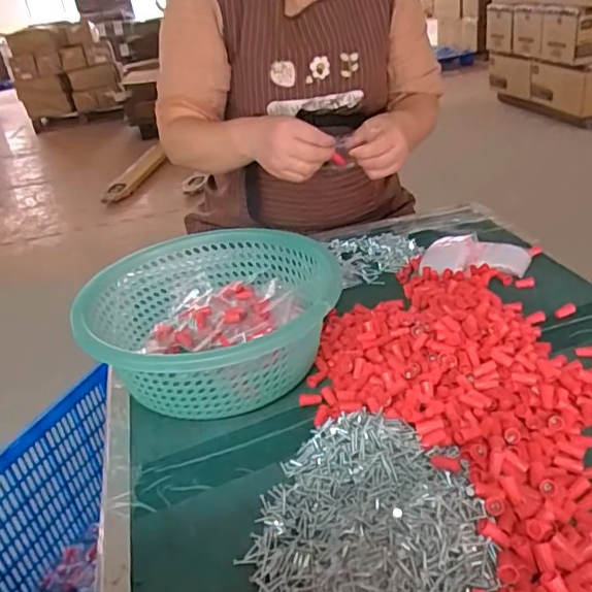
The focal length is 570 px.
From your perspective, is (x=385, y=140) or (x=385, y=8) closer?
(x=385, y=140)

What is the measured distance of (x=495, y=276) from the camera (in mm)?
766

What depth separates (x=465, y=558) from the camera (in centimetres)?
37.3

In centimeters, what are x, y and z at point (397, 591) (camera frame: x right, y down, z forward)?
(6.5, 18.9, 36.7)

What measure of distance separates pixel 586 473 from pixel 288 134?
0.54m

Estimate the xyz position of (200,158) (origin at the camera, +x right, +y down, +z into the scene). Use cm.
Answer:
(-15.3, -22.1, 92.3)

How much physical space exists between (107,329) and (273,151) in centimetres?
33.0

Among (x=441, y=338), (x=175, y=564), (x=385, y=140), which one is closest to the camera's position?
(x=175, y=564)

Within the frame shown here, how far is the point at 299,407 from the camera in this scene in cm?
57.6

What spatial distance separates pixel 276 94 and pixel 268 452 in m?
0.65

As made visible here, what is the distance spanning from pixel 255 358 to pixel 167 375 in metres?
0.08

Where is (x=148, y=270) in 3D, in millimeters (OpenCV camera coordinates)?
(-183, -31, 711)

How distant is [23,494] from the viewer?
1.31 meters

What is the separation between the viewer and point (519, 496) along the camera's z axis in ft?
1.36

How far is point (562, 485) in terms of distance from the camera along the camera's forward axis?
0.45 m

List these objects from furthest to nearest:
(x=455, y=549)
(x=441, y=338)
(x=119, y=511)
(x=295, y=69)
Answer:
(x=295, y=69)
(x=441, y=338)
(x=119, y=511)
(x=455, y=549)

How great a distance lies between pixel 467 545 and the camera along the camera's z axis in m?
0.38

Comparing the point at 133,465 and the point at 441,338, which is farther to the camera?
the point at 441,338

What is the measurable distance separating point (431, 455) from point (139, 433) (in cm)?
28.6

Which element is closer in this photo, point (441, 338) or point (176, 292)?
point (441, 338)

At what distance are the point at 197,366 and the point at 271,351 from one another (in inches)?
2.62

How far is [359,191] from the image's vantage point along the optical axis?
105.0cm

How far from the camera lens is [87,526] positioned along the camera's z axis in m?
1.48
